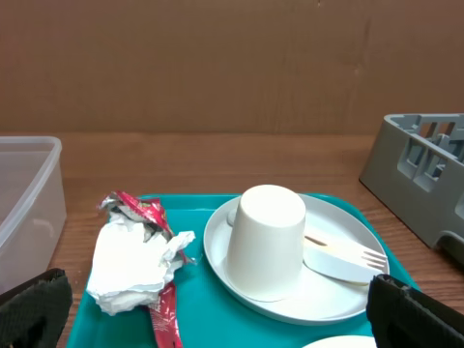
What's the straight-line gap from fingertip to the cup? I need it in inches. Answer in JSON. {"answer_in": 6.5}
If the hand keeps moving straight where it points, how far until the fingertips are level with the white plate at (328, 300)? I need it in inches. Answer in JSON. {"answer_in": 5.3}
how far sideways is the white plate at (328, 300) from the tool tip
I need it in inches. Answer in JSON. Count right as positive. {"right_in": 3.9}
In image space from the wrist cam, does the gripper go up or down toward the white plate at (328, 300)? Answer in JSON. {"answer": "down"}
